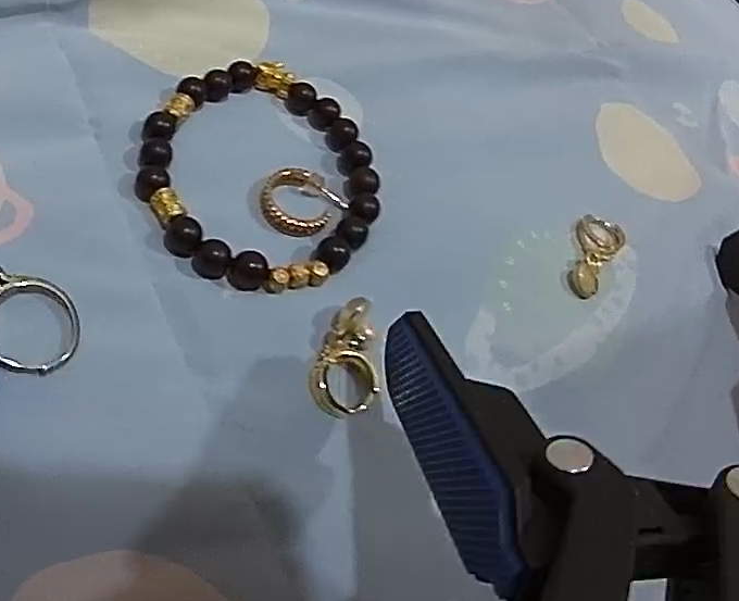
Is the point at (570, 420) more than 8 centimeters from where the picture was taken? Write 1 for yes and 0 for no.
1
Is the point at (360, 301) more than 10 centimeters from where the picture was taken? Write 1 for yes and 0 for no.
1
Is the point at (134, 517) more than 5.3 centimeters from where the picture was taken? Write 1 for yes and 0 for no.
1
